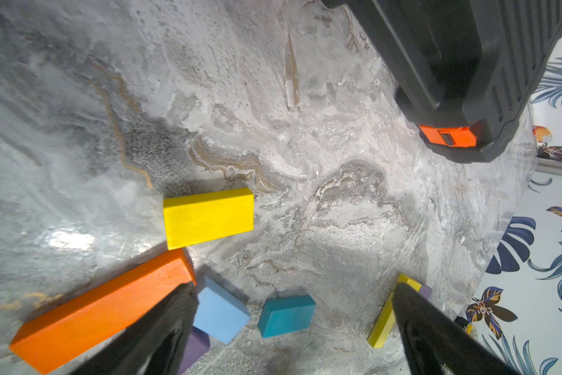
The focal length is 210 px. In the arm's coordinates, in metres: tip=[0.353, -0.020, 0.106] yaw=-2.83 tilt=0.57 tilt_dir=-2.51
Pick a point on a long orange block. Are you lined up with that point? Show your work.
Long orange block: pixel (96, 312)
Spot straight below the gripper: (240, 221)
Offset right in the picture ≈ -0.091 m
Offset up in the picture ≈ -0.035 m
Picture right, in the arm's axes = (cos(yaw), sin(yaw)) = (cos(-2.83), sin(-2.83)) = (-0.952, -0.307)
Picture up, in the arm's axes = (-sin(yaw), cos(yaw)) = (0.307, -0.952)
Move = offset right × picture right + offset up × picture up = -0.091 × (-0.952, -0.307) + (-0.035) × (0.307, -0.952) = (0.076, 0.061) m
Goal = tip + move = (0.353, -0.020) + (0.076, 0.061) = (0.429, 0.041) m
Distance to move = √(0.076² + 0.061²) = 0.097 m
Lined up (within 0.02 m)? 0.097 ≥ 0.02, so no
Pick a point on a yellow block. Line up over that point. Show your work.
Yellow block: pixel (209, 217)
Spot straight below the gripper: (240, 221)
Offset right in the picture ≈ -0.021 m
Offset up in the picture ≈ 0.009 m
Picture right, in the arm's axes = (cos(yaw), sin(yaw)) = (cos(-2.83), sin(-2.83)) = (-0.952, -0.307)
Picture up, in the arm's axes = (-sin(yaw), cos(yaw)) = (0.307, -0.952)
Move = offset right × picture right + offset up × picture up = -0.021 × (-0.952, -0.307) + 0.009 × (0.307, -0.952) = (0.023, -0.002) m
Goal = tip + move = (0.353, -0.020) + (0.023, -0.002) = (0.376, -0.022) m
Distance to move = √(0.023² + (-0.002)²) = 0.023 m
Lined up before moving (within 0.02 m)? 0.023 ≥ 0.02, so no
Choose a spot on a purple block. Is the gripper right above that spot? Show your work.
Purple block: pixel (194, 347)
Spot straight below the gripper: (240, 221)
Offset right in the picture ≈ -0.045 m
Offset up in the picture ≈ -0.094 m
Picture right, in the arm's axes = (cos(yaw), sin(yaw)) = (cos(-2.83), sin(-2.83)) = (-0.952, -0.307)
Picture up, in the arm's axes = (-sin(yaw), cos(yaw)) = (0.307, -0.952)
Move = offset right × picture right + offset up × picture up = -0.045 × (-0.952, -0.307) + (-0.094) × (0.307, -0.952) = (0.014, 0.103) m
Goal = tip + move = (0.353, -0.020) + (0.014, 0.103) = (0.367, 0.083) m
Distance to move = √(0.014² + 0.103²) = 0.104 m
Lined up (within 0.02 m)? 0.104 ≥ 0.02, so no
